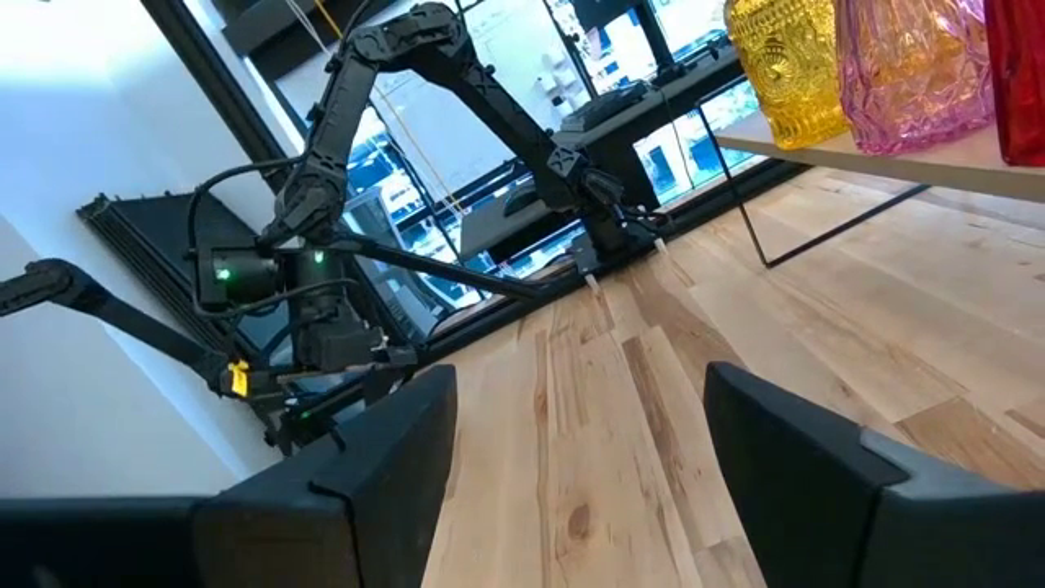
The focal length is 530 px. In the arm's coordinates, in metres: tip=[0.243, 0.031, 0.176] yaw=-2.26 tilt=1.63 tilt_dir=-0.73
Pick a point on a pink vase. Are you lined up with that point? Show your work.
Pink vase: at (911, 41)
Where the gripper would land, going straight down: below the image
Offset right in the image ≈ 0.175 m
Offset up in the image ≈ 0.144 m
Image right, in the arm's axes = (cos(yaw), sin(yaw)) = (cos(-2.26), sin(-2.26)) = (-0.636, -0.772)
Image up, in the arm's axes = (-sin(yaw), cos(yaw)) = (0.772, -0.636)
Move = offset right · image right + offset up · image up = 0.175 · (-0.636, -0.772) + 0.144 · (0.772, -0.636) = (0.000, -0.227) m
New position = tip + move = (0.243, 0.031) + (0.000, -0.227) = (0.243, -0.196) m
Distance to move = √(0.000² + (-0.227)²) = 0.227 m
Lined up (within 0.02 m)? 0.227 ≥ 0.02, so no
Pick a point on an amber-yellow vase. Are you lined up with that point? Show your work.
Amber-yellow vase: at (781, 30)
Where the gripper would land, going straight down: below the image
Offset right in the image ≈ 0.173 m
Offset up in the image ≈ 0.244 m
Image right, in the arm's axes = (cos(yaw), sin(yaw)) = (cos(-2.26), sin(-2.26)) = (-0.636, -0.772)
Image up, in the arm's axes = (-sin(yaw), cos(yaw)) = (0.772, -0.636)
Move = offset right · image right + offset up · image up = 0.173 · (-0.636, -0.772) + 0.244 · (0.772, -0.636) = (0.078, -0.289) m
New position = tip + move = (0.243, 0.031) + (0.078, -0.289) = (0.321, -0.258) m
Distance to move = √(0.078² + (-0.289)²) = 0.299 m
Lined up (within 0.02 m)? 0.299 ≥ 0.02, so no
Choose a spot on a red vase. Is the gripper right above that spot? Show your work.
Red vase: at (1006, 51)
Where the gripper would land, going straight down: below the image
Offset right in the image ≈ 0.161 m
Offset up in the image ≈ 0.085 m
Image right, in the arm's axes = (cos(yaw), sin(yaw)) = (cos(-2.26), sin(-2.26)) = (-0.636, -0.772)
Image up, in the arm's axes = (-sin(yaw), cos(yaw)) = (0.772, -0.636)
Move = offset right · image right + offset up · image up = 0.161 · (-0.636, -0.772) + 0.085 · (0.772, -0.636) = (-0.037, -0.178) m
New position = tip + move = (0.243, 0.031) + (-0.037, -0.178) = (0.206, -0.147) m
Distance to move = √((-0.037)² + (-0.178)²) = 0.182 m
Lined up (within 0.02 m)? 0.182 ≥ 0.02, so no
